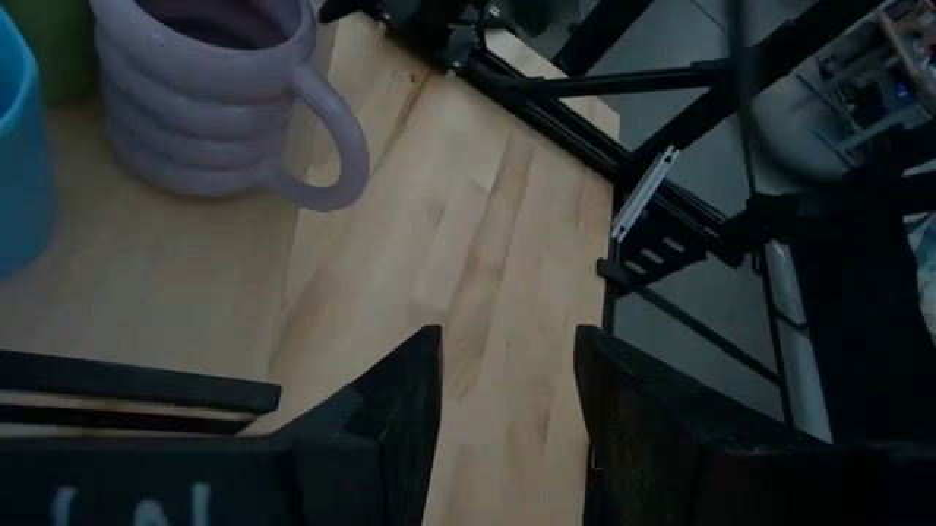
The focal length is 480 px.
If a detector's box slid from the blue mug at (27, 195) onto the purple mug at (206, 72) by mistake, did it slide left or right?
A: left B: right

B: right

If a sheet slid horizontally across the camera's lens and covered the purple mug at (206, 72) before the blue mug at (27, 195), which side did it come in from, right or left?
A: right B: left

A: right

